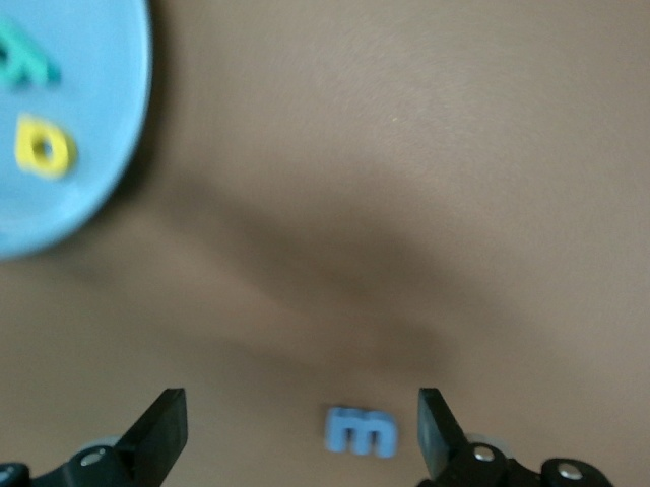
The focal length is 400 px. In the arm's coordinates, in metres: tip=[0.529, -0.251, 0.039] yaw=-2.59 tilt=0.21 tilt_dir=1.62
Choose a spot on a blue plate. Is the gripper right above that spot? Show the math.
Blue plate: pixel (95, 40)
Where the gripper would land: (317, 341)
Gap right in the image ~ -0.097 m
Gap up in the image ~ 0.149 m
Image right, in the arm's axes = (cos(yaw), sin(yaw)) = (cos(-2.59), sin(-2.59)) = (-0.852, -0.524)
Image up, in the arm's axes = (-sin(yaw), cos(yaw)) = (0.524, -0.852)
Move = gap right * image right + gap up * image up = -0.097 * (-0.852, -0.524) + 0.149 * (0.524, -0.852) = (0.161, -0.076) m
Target = tip + move = (0.529, -0.251) + (0.161, -0.076) = (0.690, -0.327) m
Distance to move = sqrt(0.161**2 + (-0.076)**2) = 0.178 m
Lined up (within 0.02 m)? 0.178 >= 0.02, so no
